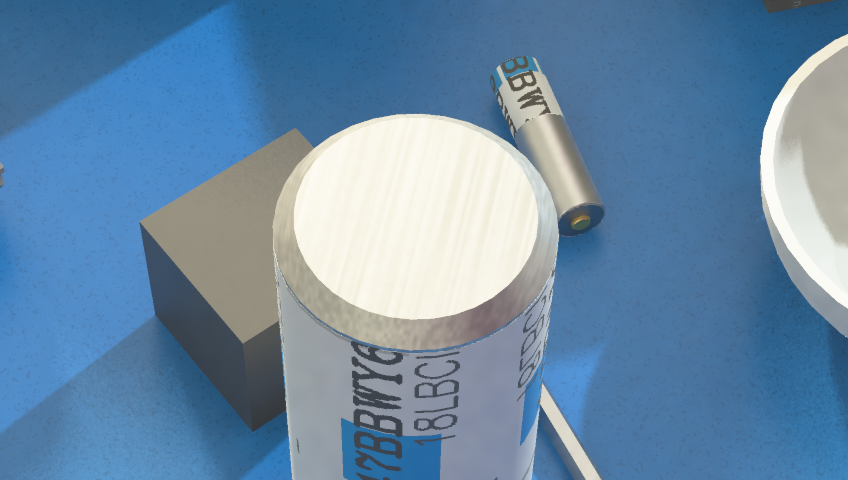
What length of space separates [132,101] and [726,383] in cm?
17.5

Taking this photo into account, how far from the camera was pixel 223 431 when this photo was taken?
52.8 centimetres

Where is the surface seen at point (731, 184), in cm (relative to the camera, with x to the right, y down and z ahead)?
(8.0, -1.5, 57.1)

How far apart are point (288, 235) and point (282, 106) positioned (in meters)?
0.19

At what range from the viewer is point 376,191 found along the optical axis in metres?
0.40

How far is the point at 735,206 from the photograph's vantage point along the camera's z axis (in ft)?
1.86

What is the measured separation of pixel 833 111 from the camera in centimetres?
55.6

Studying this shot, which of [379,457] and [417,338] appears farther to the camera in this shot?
[379,457]

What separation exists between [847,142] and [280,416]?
16.2cm

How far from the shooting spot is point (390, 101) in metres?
0.58

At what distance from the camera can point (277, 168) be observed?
1.709 ft

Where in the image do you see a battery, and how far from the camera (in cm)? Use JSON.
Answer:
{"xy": [547, 143], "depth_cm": 56.0}

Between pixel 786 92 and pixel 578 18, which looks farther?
pixel 578 18

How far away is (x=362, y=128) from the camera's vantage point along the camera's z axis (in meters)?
0.41

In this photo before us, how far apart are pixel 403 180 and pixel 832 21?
233mm

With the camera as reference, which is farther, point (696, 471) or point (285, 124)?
point (285, 124)

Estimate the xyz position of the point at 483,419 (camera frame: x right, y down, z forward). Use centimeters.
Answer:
(1.1, 3.4, 41.8)

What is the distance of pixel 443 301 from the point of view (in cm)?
39.1
